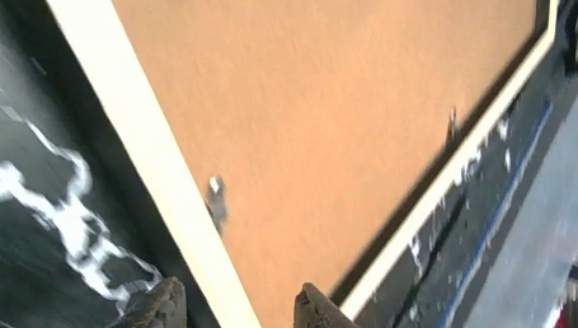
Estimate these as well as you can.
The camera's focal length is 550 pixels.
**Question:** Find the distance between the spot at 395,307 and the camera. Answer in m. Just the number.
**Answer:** 0.362

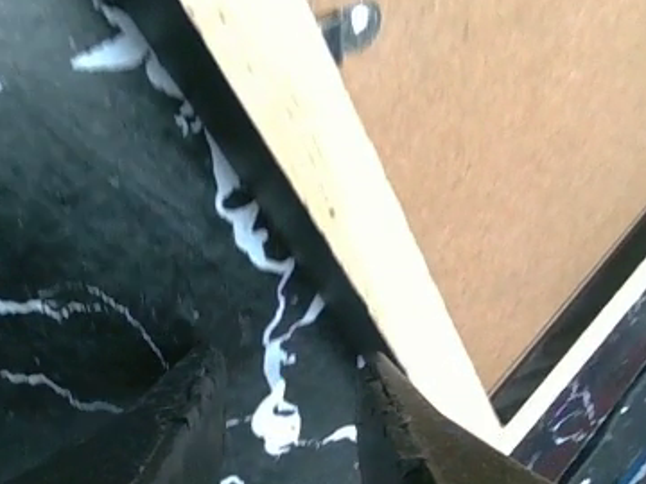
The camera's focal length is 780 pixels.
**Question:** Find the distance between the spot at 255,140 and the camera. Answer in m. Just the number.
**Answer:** 0.131

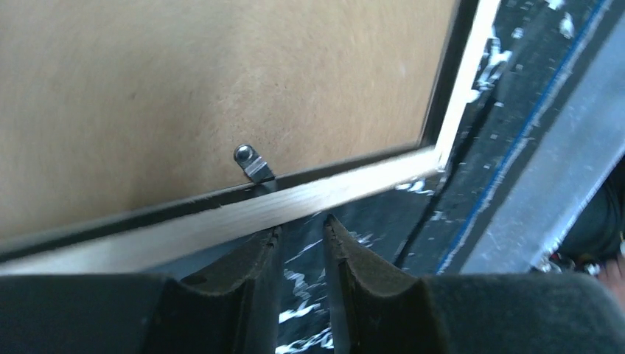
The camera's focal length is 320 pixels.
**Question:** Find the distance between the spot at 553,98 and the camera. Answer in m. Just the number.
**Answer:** 0.266

